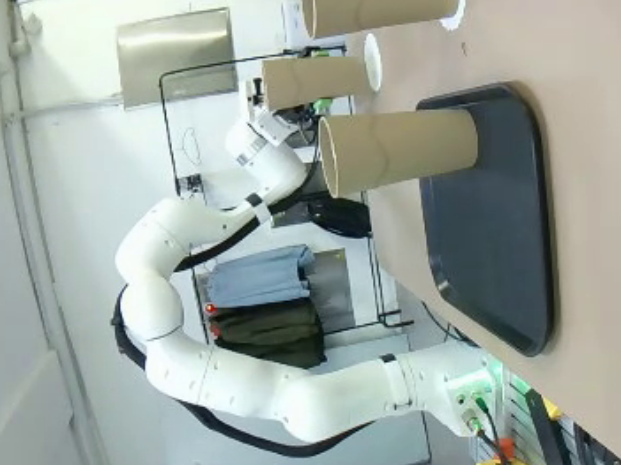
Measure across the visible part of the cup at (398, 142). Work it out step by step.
Actual size ≈ 6.8 cm
Edge pixels: (395, 113), (403, 178)
Apparent size = √((403 − 395)² + (178 − 113)²) = 65 px
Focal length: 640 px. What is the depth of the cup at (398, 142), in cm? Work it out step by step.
Distance = focal length × actual size / apparent size = 640 × 6.8 / 65 = 67.0 cm
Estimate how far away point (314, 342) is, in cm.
434.3
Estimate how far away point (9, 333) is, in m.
3.307
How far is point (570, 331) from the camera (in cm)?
55.0
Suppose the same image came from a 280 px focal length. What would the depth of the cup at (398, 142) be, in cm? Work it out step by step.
Distance = focal length × actual size / apparent size = 280 × 6.8 / 65 = 29.3 cm
